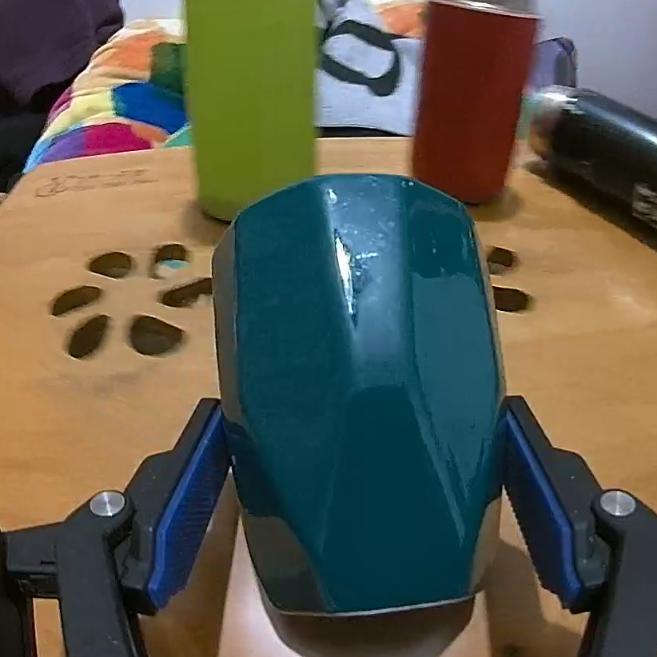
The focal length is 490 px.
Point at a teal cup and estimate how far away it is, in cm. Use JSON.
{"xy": [361, 387], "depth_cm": 8.6}
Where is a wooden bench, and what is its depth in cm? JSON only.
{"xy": [644, 372], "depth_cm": 17.7}
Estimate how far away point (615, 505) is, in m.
0.070
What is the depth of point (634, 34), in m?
1.813
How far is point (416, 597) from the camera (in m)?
0.076
